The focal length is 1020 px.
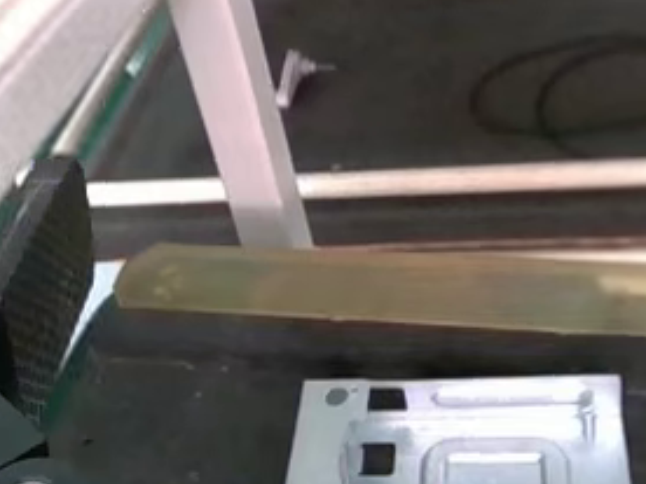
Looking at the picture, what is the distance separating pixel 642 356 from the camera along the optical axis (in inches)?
15.32

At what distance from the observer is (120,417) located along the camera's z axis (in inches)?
16.34

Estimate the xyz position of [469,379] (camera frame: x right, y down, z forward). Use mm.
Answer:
(56, 52, 396)

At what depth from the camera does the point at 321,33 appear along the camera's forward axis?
138.8 centimetres

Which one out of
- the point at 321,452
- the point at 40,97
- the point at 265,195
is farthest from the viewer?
the point at 265,195

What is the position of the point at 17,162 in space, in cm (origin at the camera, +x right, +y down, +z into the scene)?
(-8.9, -2.4, 30.1)

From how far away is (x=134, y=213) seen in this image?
1117 mm

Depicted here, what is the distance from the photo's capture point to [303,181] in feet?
3.41

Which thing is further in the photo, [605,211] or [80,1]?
[605,211]

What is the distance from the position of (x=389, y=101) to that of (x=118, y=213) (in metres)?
0.35

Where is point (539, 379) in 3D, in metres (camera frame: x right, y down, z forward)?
(0.081, 0.051, 0.383)

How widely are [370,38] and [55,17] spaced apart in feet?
3.51

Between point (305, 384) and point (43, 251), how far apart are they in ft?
0.89

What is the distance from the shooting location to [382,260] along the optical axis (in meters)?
0.45

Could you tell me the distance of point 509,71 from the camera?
4.069 ft

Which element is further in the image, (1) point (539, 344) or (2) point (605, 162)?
(2) point (605, 162)

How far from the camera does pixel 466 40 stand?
51.40 inches

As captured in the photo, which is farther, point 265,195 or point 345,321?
point 265,195

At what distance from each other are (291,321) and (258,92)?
0.378ft

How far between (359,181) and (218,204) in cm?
16.1

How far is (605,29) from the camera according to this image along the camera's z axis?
4.175 ft

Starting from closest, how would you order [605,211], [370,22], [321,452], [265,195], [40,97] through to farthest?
[40,97] < [321,452] < [265,195] < [605,211] < [370,22]

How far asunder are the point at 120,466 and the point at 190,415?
0.106 ft
